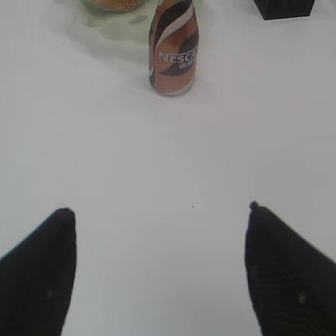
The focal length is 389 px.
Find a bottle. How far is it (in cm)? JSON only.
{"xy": [174, 39], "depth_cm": 41.8}
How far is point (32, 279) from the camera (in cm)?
8.3
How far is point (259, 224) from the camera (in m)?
0.105
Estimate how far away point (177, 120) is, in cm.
45.9
